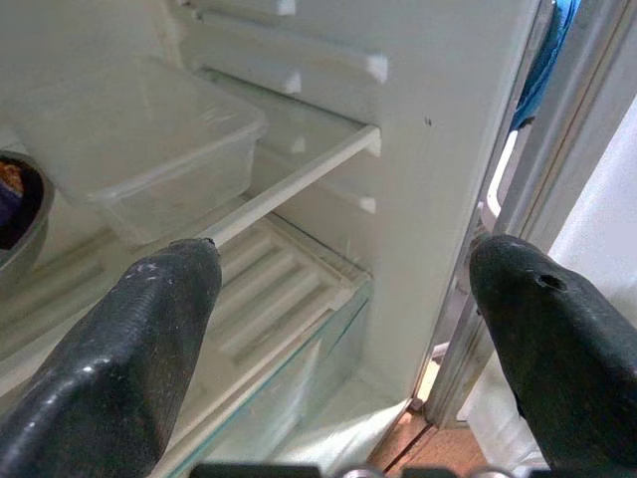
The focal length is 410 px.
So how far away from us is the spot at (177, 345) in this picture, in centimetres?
7.5 centimetres
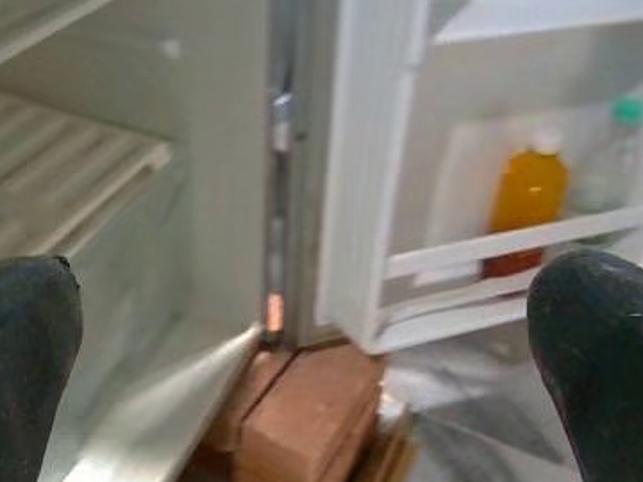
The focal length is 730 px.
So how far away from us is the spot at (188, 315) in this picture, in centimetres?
83.2 centimetres
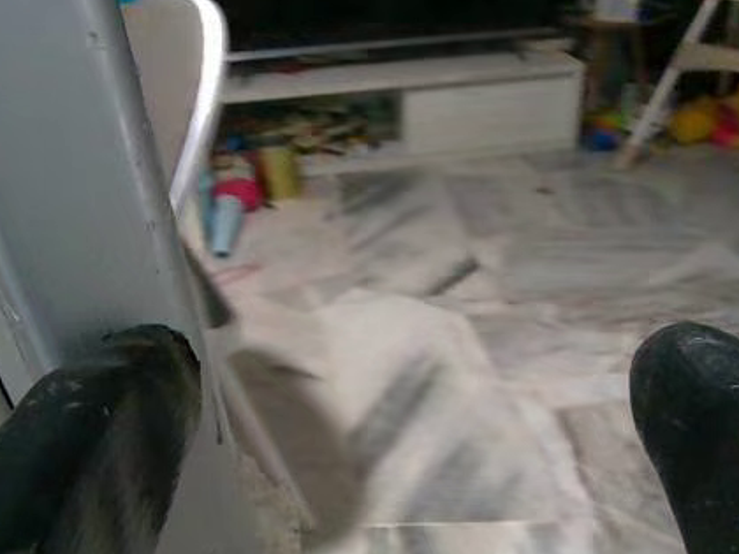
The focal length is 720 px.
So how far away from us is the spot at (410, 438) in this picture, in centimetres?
123.0 centimetres
